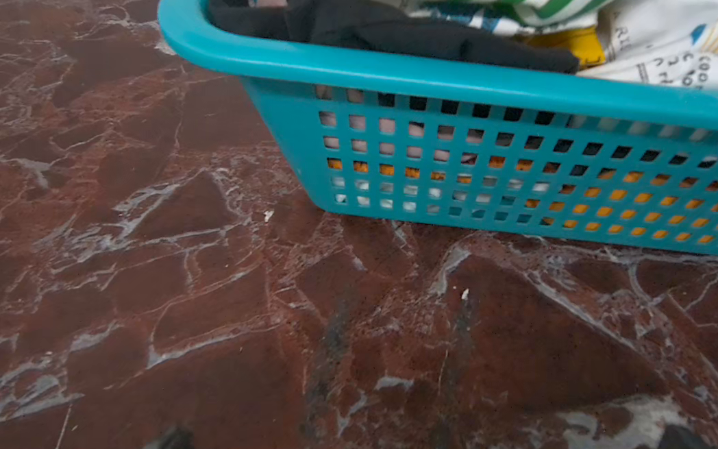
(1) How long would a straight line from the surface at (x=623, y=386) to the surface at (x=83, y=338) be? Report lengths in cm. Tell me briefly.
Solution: Around 21.5 centimetres, point to point.
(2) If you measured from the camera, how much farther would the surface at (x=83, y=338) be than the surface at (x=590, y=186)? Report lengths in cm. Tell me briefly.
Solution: About 3.0 centimetres.
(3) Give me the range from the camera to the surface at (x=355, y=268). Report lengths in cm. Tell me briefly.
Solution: The camera is 21.7 centimetres from the surface at (x=355, y=268).
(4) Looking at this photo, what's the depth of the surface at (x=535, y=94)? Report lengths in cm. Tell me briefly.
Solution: Roughly 12.5 centimetres from the viewpoint.
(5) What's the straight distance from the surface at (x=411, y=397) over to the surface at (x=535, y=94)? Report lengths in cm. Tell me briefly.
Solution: Approximately 11.5 centimetres.
